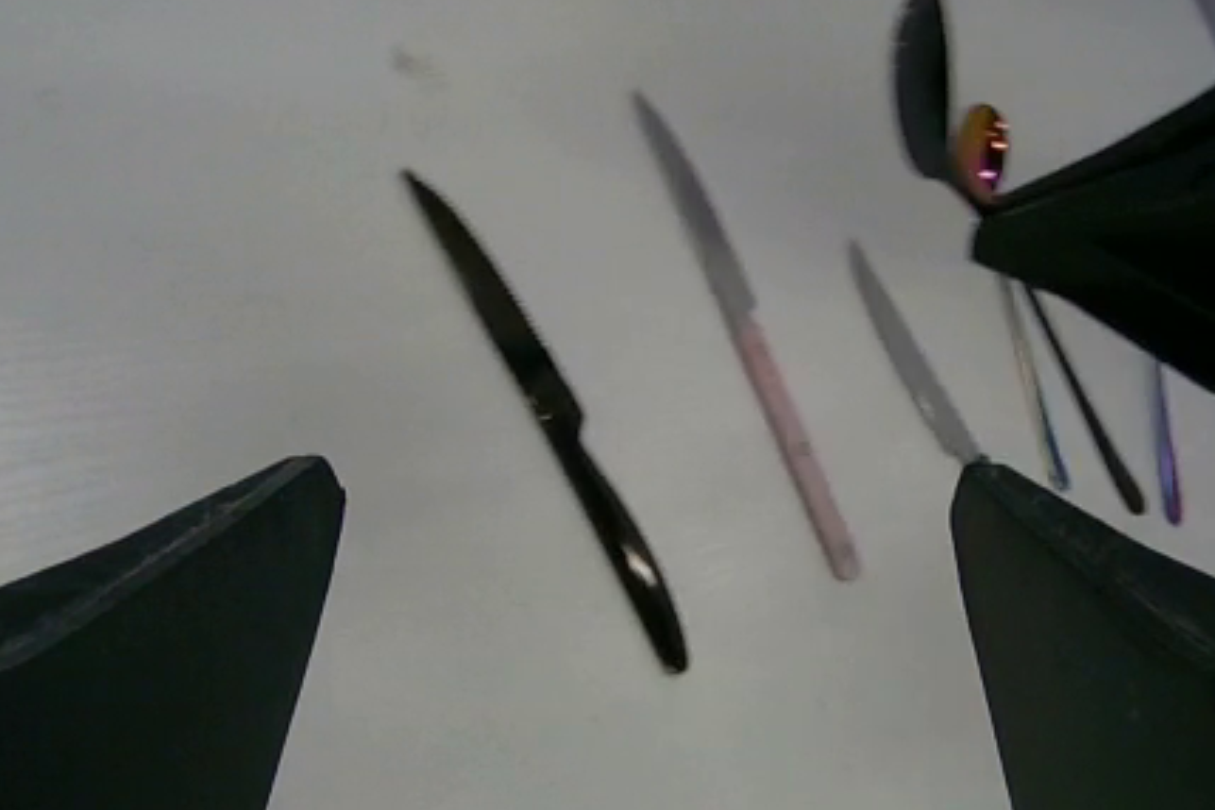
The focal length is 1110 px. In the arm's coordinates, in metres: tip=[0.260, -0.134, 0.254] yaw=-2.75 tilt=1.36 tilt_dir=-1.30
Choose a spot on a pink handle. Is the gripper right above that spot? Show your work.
Pink handle: at (757, 355)
Spot straight below the gripper: (275, 706)
Offset right in the image ≈ 0.173 m
Offset up in the image ≈ 0.158 m
Image right, in the arm's axes = (cos(yaw), sin(yaw)) = (cos(-2.75), sin(-2.75)) = (-0.924, -0.382)
Image up, in the arm's axes = (-sin(yaw), cos(yaw)) = (0.382, -0.924)
Move = offset right × image right + offset up × image up = 0.173 × (-0.924, -0.382) + 0.158 × (0.382, -0.924) = (-0.099, -0.212) m
Goal = tip + move = (0.260, -0.134) + (-0.099, -0.212) = (0.161, -0.346) m
Distance to move = √((-0.099)² + (-0.212)²) = 0.234 m
Lined up (within 0.02 m)? 0.234 ≥ 0.02, so no
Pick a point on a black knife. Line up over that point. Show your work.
Black knife: at (516, 341)
Spot straight below the gripper: (275, 706)
Offset right in the image ≈ 0.066 m
Offset up in the image ≈ 0.138 m
Image right, in the arm's axes = (cos(yaw), sin(yaw)) = (cos(-2.75), sin(-2.75)) = (-0.924, -0.382)
Image up, in the arm's axes = (-sin(yaw), cos(yaw)) = (0.382, -0.924)
Move = offset right × image right + offset up × image up = 0.066 × (-0.924, -0.382) + 0.138 × (0.382, -0.924) = (-0.008, -0.153) m
Goal = tip + move = (0.260, -0.134) + (-0.008, -0.153) = (0.252, -0.287) m
Distance to move = √((-0.008)² + (-0.153)²) = 0.153 m
Already lined up (within 0.02 m)? 0.153 ≥ 0.02, so no
